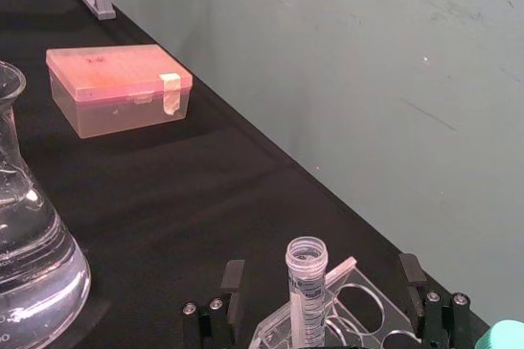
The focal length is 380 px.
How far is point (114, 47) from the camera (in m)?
0.400
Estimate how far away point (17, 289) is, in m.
0.181
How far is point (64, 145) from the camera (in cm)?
34.3
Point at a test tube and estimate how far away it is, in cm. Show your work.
Location: (307, 254)
Opposite edges: (289, 292), (324, 292)
Size in the image = 324 − 289 = 35 px
True size ≈ 1.5 cm
Distance = focal length × true size / size in the image = 380 × 1.5 / 35 = 16.3 cm
